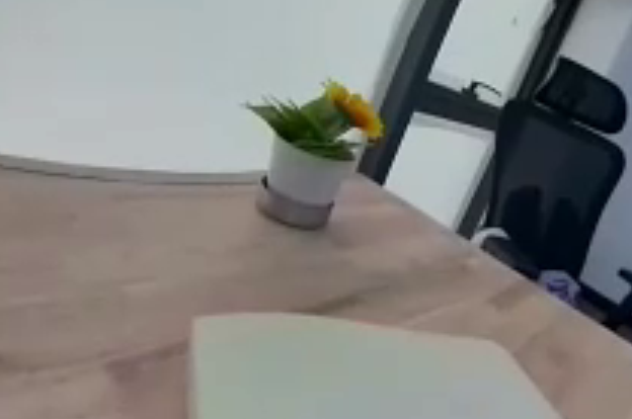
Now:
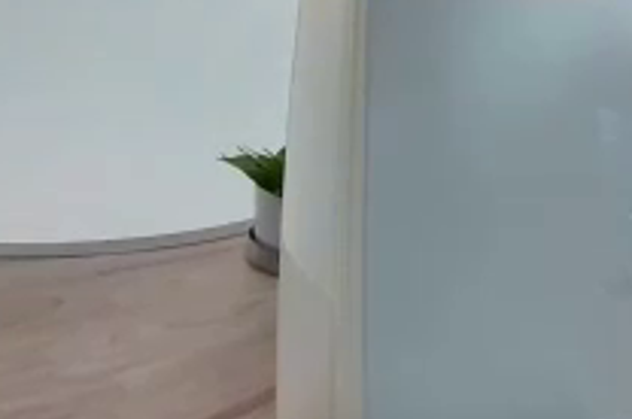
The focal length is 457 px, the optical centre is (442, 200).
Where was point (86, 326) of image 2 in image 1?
[100, 241]
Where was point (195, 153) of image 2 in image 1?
[218, 97]
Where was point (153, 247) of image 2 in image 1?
[169, 182]
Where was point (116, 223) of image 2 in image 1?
[131, 162]
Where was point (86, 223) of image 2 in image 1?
[102, 158]
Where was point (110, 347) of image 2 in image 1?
[121, 262]
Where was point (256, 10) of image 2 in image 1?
out of view
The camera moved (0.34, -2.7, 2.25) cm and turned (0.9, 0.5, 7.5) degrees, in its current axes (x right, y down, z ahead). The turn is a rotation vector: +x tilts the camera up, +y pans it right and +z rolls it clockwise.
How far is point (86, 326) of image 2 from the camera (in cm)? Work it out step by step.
Same point in image 1: (100, 241)
Lens distortion: too large to triangulate
Depth ≈ 33.2 cm
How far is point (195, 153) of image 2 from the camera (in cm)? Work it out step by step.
Same point in image 1: (218, 97)
Lens distortion: too large to triangulate
Depth ≈ 93.0 cm
